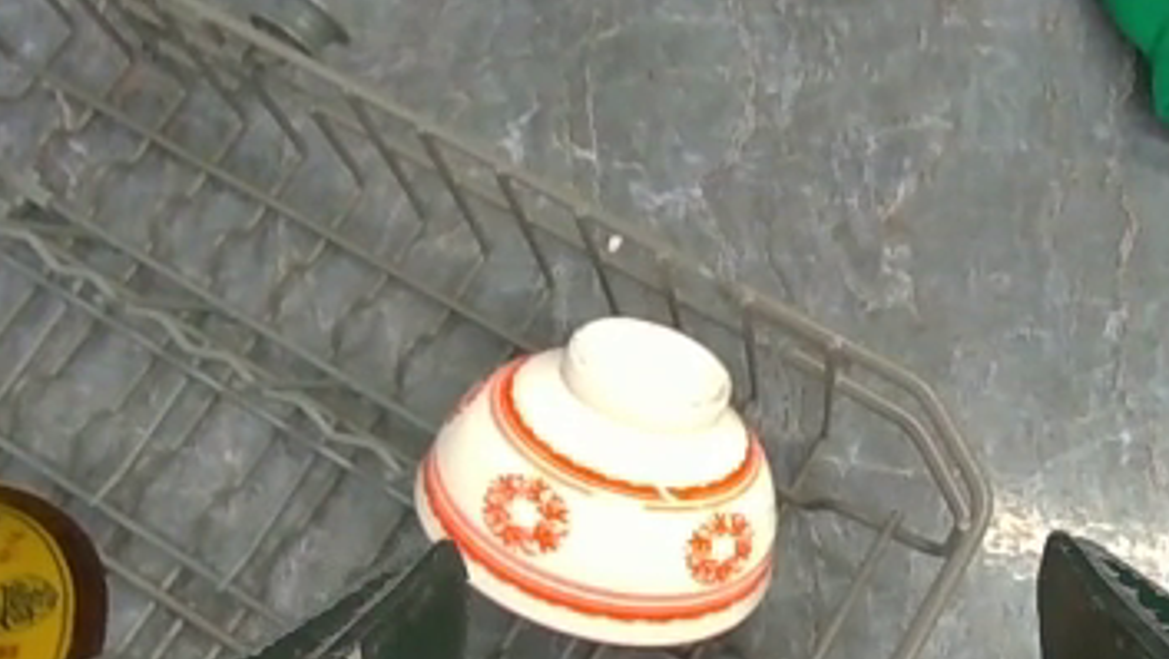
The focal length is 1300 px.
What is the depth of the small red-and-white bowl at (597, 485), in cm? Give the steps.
Physical size ≈ 9.5 cm
Edges: (529, 355), (674, 646)
Size in pixels = √((674 - 529)² + (646 - 355)²) = 325 px
Distance = focal length · physical size / size in pixels = 1300 · 9.5 / 325 = 38.0 cm
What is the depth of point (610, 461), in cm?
35.9
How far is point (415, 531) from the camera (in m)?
0.460
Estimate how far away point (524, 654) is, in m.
0.445
